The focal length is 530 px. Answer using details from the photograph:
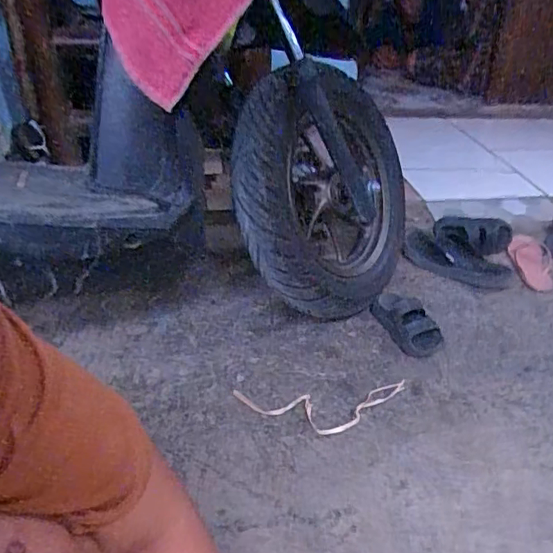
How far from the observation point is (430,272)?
50.70 inches

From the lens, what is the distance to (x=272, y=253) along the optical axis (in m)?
0.940

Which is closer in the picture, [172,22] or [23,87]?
[172,22]

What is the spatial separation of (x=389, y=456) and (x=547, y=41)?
81.59 inches

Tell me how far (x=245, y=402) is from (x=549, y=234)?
1007mm

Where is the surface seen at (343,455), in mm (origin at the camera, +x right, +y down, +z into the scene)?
(103, 278, 793)

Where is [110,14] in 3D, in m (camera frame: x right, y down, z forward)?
(-0.213, -0.338, 0.772)

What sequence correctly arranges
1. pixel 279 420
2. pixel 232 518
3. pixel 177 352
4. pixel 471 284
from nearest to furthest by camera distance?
pixel 232 518
pixel 279 420
pixel 177 352
pixel 471 284

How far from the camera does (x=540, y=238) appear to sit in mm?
1394

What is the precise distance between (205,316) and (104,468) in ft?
2.778

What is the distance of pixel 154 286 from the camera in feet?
3.867

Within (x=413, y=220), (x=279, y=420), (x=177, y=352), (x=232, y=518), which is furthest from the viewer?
(x=413, y=220)

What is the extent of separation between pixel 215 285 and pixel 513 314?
661 millimetres

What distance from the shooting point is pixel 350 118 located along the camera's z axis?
3.514ft

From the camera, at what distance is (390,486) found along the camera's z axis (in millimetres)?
743

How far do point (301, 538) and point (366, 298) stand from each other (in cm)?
56.1

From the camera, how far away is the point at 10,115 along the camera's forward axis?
160.3cm

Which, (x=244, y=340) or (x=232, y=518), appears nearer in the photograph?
(x=232, y=518)

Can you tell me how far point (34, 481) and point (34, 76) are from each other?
1.553 metres

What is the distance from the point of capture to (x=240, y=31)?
0.993 meters

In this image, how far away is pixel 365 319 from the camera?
1.101 m

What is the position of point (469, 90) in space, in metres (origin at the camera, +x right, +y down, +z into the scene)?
(0.880, -0.837, 2.444)

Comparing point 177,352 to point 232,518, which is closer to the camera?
point 232,518
